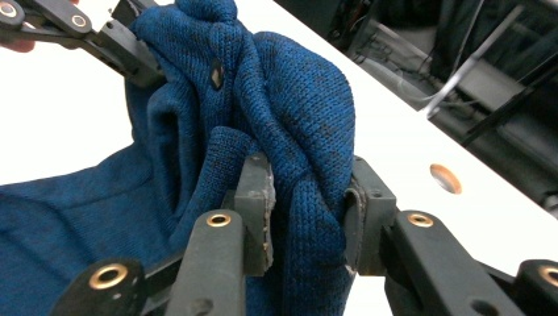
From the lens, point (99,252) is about 7.5 inches away.
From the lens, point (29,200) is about 7.8 inches away.
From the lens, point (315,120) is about 3.3 inches away.
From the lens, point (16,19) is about 4.1 inches away.
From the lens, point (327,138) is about 3.3 inches away.
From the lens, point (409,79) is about 82.1 inches away.
